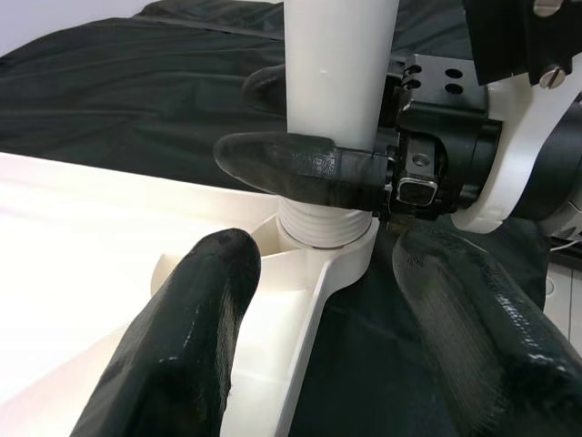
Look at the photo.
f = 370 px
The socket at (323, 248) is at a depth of 7 inches.
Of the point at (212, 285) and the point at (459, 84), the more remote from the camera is the point at (459, 84).
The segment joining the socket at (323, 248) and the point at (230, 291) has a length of 5 inches.
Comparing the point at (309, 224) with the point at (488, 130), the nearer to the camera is the point at (488, 130).
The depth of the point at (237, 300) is 3 inches.
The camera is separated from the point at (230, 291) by 3 inches.
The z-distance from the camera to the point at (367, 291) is 8 inches.
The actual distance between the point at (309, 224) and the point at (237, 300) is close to 4 inches.
